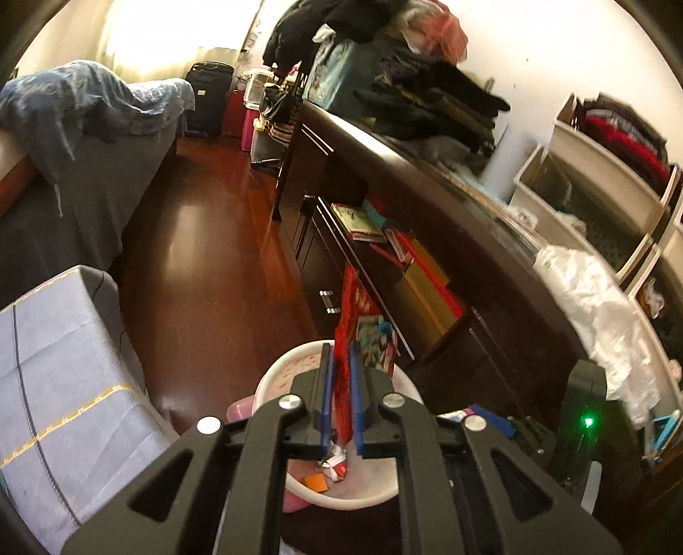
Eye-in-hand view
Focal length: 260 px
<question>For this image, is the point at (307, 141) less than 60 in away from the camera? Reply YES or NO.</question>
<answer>YES</answer>
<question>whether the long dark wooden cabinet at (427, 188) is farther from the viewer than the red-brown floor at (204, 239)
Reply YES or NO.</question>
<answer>NO</answer>
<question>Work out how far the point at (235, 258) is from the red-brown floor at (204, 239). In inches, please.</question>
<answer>about 7.3 in</answer>
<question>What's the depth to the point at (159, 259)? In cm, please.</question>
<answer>about 85.2 cm</answer>
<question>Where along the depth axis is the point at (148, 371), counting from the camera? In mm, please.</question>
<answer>about 563 mm</answer>
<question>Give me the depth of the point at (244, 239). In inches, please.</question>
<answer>about 44.5 in</answer>
